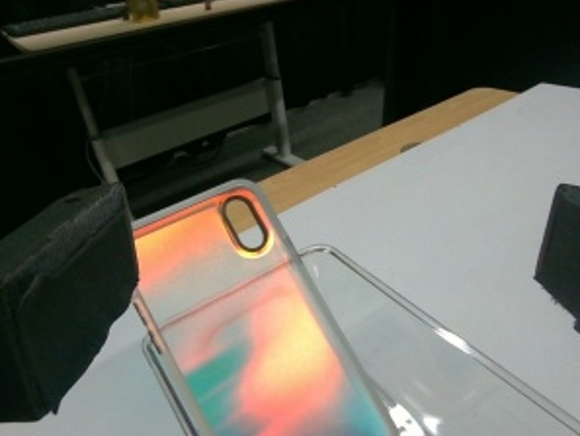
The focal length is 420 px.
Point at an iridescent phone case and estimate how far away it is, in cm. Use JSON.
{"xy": [268, 388], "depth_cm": 17.8}
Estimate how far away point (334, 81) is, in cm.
245.0
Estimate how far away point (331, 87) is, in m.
2.450
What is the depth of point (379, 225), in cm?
34.9
